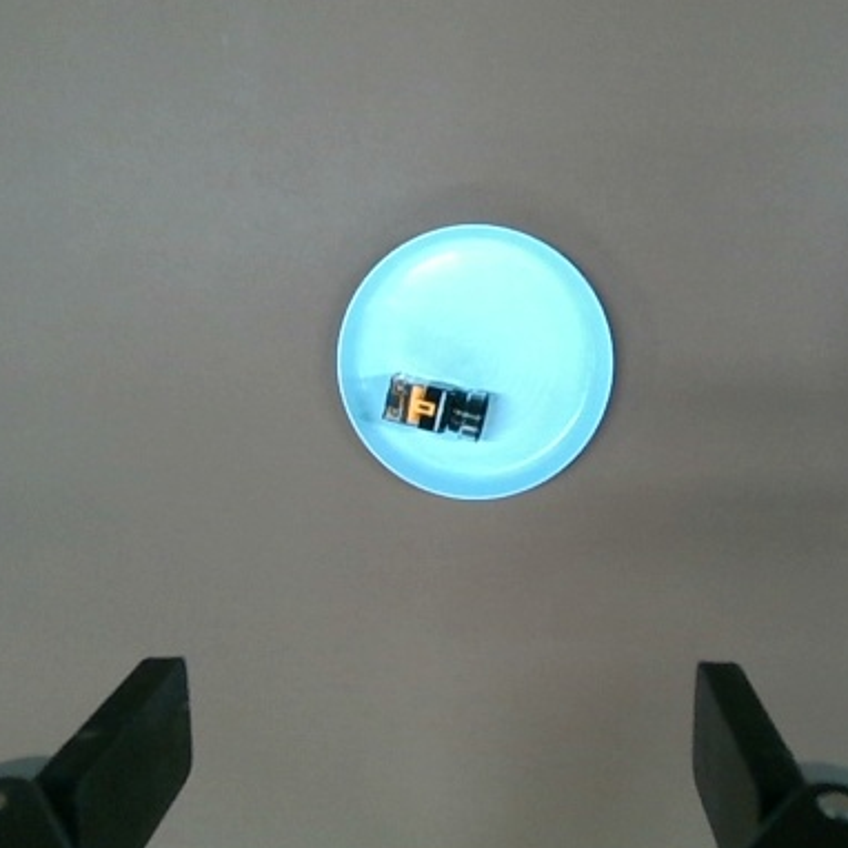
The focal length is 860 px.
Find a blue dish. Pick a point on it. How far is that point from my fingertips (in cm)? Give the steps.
Where the fingertips would meet: at (441, 709), depth: about 16.4 cm
Blue dish: at (476, 307), depth: about 58.6 cm
Ahead = object depth - fingertip depth = 58.6 - 16.4 = 42.2 cm
Right of the fingertips: about -0.3 cm
Down from the fingertips: about -11.5 cm
Straight-line distance = sqrt(ahead^2 + right^2 + down^2) = sqrt(42.2^2 + (-0.3)^2 + (-11.5)^2) = 43.7 cm
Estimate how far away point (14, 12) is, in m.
0.576
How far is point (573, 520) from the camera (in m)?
0.606
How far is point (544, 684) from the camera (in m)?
0.622
